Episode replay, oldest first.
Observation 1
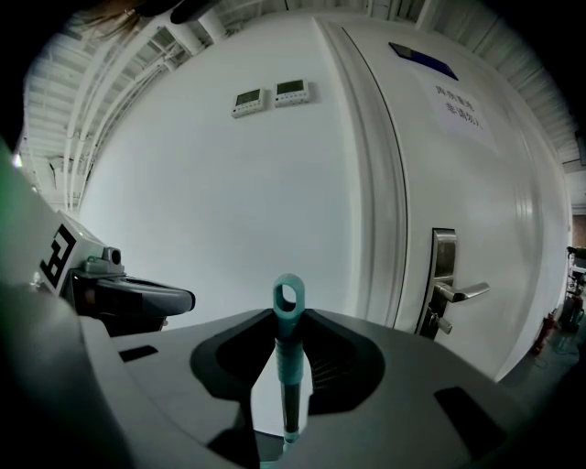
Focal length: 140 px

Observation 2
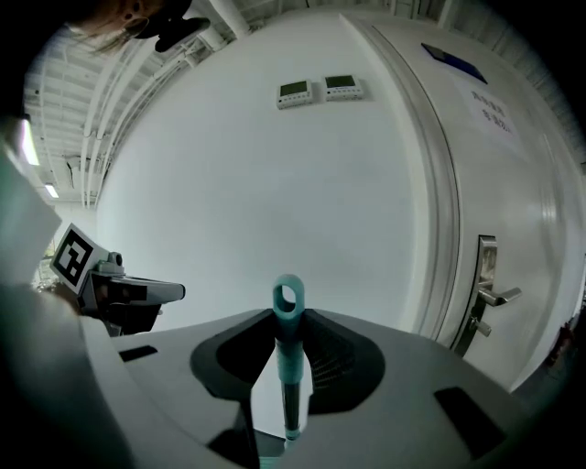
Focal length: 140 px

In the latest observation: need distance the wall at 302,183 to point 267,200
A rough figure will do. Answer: 3 in
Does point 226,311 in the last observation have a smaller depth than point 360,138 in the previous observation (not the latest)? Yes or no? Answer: no
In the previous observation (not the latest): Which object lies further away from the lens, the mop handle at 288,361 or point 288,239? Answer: point 288,239
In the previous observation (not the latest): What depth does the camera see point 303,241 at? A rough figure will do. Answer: 11 in
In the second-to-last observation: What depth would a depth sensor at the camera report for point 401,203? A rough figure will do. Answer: 9 in
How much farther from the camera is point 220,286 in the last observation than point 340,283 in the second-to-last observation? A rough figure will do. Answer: 2 in
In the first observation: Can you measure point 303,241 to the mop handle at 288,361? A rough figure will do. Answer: 8 in
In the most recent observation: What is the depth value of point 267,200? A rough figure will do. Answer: 11 in
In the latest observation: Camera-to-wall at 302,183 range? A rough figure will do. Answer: 10 in
